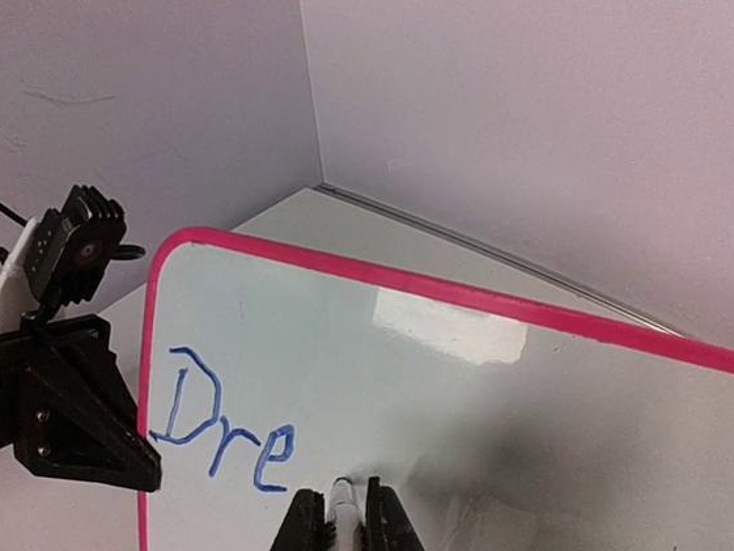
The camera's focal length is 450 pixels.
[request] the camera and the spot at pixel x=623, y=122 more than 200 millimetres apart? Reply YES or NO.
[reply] YES
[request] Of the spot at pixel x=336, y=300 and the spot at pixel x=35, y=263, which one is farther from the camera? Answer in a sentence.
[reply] Comparing the spot at pixel x=336, y=300 and the spot at pixel x=35, y=263, the more distant object is the spot at pixel x=35, y=263.
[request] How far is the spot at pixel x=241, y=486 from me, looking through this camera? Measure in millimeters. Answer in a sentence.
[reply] The spot at pixel x=241, y=486 is at a depth of 153 millimetres.
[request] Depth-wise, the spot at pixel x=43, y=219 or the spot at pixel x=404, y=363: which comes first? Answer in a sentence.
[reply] Between the spot at pixel x=404, y=363 and the spot at pixel x=43, y=219, the nearer to the camera turns out to be the spot at pixel x=404, y=363.
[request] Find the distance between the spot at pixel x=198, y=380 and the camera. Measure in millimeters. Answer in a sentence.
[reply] The spot at pixel x=198, y=380 appears at a camera distance of 159 millimetres.
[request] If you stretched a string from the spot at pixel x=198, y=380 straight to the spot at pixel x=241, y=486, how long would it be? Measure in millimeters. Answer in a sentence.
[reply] The direct distance between the spot at pixel x=198, y=380 and the spot at pixel x=241, y=486 works out to 44 millimetres.
